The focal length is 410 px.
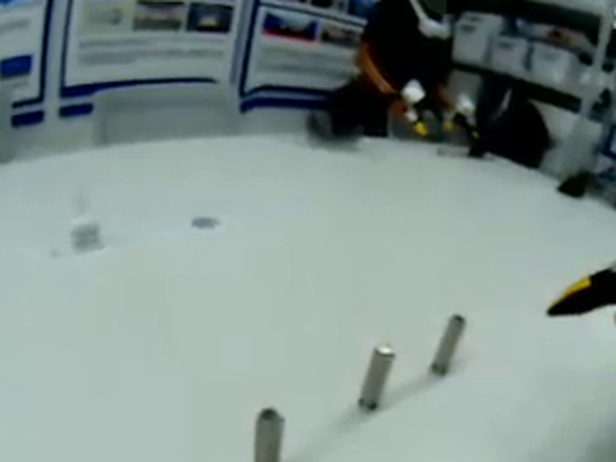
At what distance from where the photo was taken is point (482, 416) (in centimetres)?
28.9

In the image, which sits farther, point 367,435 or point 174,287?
point 174,287

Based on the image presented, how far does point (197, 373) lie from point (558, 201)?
1276 millimetres

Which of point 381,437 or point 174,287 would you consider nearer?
point 381,437

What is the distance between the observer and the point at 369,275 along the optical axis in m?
0.486

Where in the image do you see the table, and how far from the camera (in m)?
(336,238), 0.576 m

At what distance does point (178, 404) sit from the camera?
27.0 cm

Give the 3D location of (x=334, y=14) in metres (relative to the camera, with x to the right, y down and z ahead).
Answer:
(0.122, -1.406, 2.408)

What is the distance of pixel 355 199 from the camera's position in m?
0.753

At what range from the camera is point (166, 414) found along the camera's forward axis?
26.0cm

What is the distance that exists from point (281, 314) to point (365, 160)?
2.541 feet

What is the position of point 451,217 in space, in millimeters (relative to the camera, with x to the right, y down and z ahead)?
(272, -32, 763)

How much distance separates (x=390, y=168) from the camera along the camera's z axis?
3.468ft

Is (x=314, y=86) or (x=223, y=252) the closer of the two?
(x=223, y=252)

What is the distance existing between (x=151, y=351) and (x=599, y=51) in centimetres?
243.0

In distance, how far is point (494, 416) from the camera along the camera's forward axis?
0.289 metres

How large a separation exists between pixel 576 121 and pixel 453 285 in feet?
7.426

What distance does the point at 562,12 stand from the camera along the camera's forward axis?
6.437 feet
